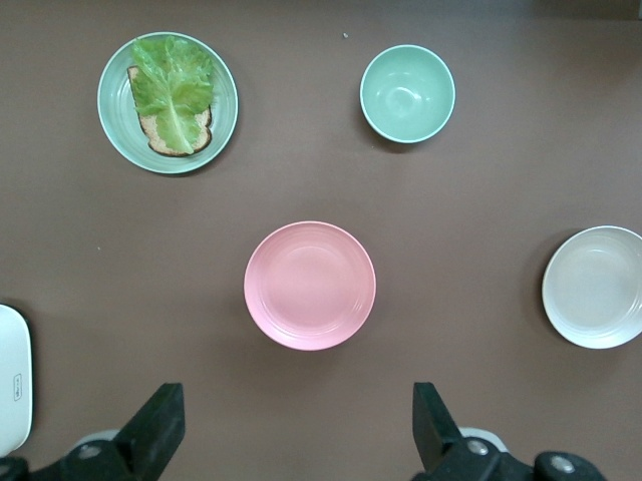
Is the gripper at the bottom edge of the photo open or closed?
The gripper is open, with its two dark fingers apart.
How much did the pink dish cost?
The photo can't tell me what the pink dish cost.
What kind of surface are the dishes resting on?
A plain brownish-grey surface
Let me know the depth of the spot at (594, 287).
61.5 cm
